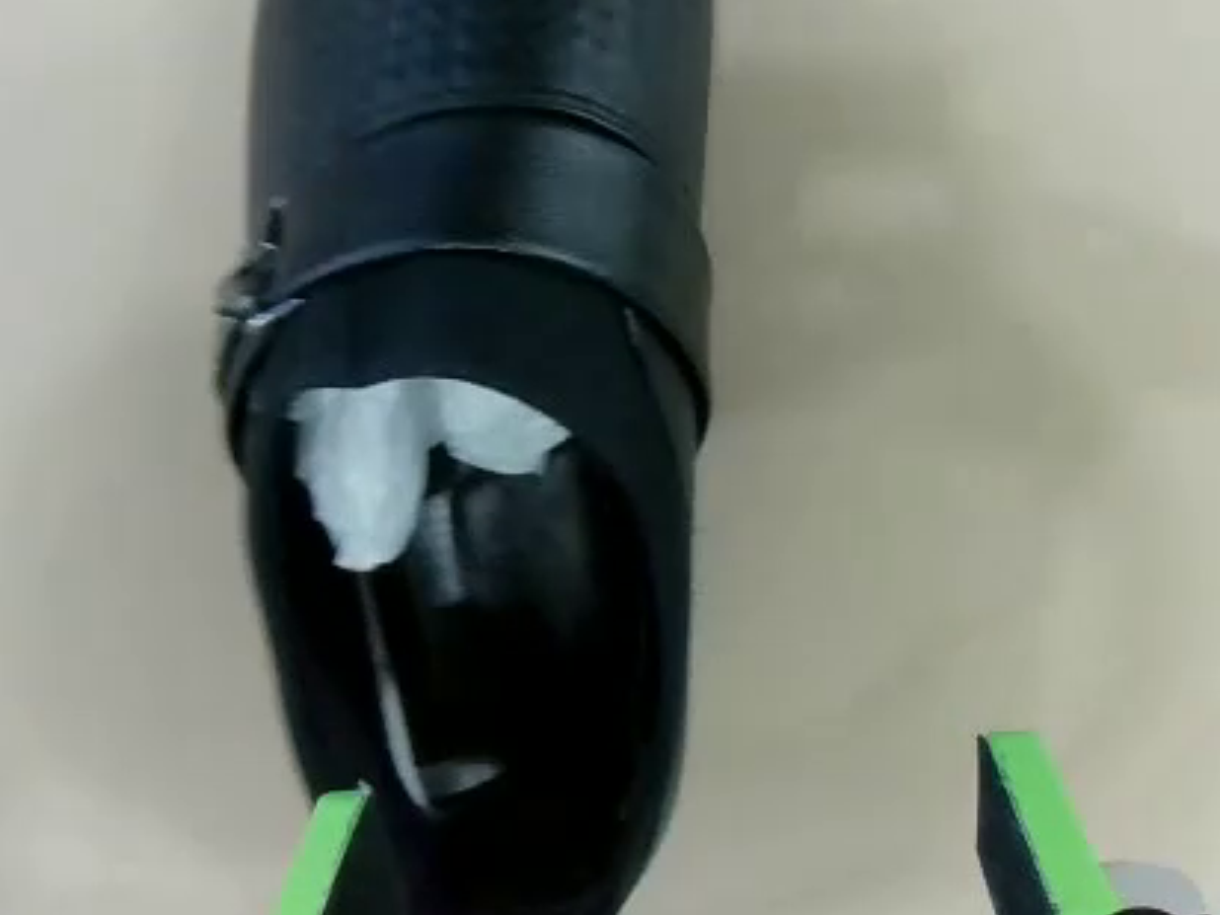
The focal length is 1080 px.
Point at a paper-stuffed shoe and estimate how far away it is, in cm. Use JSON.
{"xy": [490, 288], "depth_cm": 13.2}
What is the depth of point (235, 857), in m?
0.260
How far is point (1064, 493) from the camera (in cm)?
24.3
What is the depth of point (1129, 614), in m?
0.254
